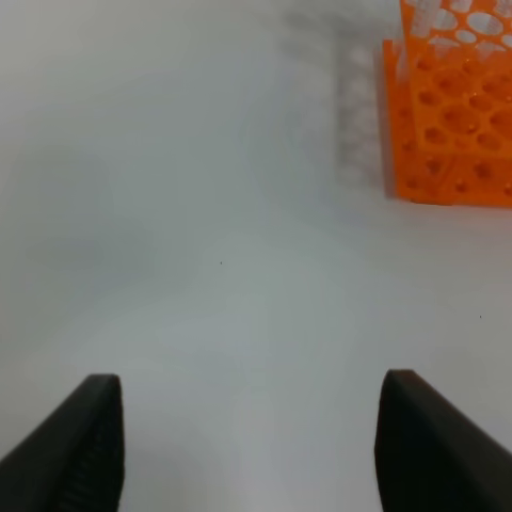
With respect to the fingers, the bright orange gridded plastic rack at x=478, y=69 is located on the right.
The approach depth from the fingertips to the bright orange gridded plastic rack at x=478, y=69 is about 39.1 centimeters.
